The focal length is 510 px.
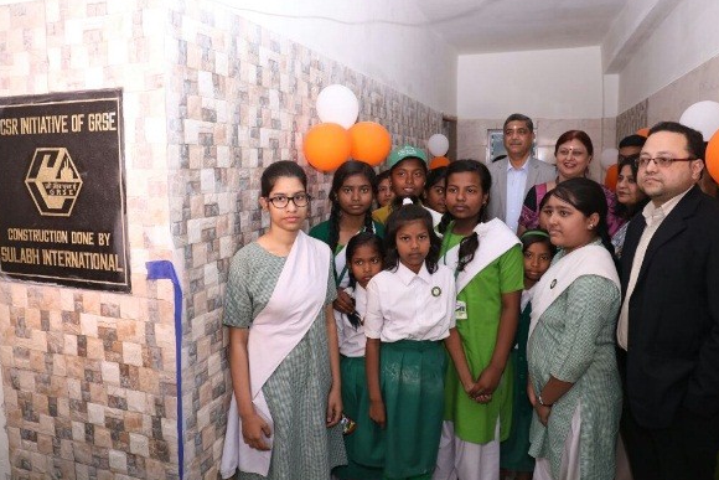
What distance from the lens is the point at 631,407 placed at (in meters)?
1.79

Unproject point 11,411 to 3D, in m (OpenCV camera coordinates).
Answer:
(-1.40, 0.69, 2.06)

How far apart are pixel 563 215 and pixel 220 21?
1438mm

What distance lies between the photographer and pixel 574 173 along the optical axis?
3011mm

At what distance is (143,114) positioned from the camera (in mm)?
1637

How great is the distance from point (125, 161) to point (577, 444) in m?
1.87

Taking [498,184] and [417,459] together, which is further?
[498,184]

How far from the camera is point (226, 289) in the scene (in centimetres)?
189

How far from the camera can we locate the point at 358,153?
253 centimetres

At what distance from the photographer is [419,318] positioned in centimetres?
201

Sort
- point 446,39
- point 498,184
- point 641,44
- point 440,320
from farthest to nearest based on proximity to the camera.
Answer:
point 446,39 > point 641,44 > point 498,184 > point 440,320

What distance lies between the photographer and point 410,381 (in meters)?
2.06

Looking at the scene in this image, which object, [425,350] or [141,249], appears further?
[425,350]

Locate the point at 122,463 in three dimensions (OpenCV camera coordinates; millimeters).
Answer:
(-863, 810, 1869)

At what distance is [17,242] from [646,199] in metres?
2.73

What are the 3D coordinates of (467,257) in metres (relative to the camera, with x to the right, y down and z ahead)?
(0.45, 0.07, 2.14)

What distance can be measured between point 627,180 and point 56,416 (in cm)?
271

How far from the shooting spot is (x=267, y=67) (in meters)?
2.15

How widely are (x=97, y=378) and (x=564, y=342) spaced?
1680 millimetres

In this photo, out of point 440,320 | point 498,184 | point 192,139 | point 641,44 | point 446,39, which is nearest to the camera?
point 192,139

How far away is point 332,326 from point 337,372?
188mm

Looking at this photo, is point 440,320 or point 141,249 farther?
point 440,320

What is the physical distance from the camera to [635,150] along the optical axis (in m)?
2.89
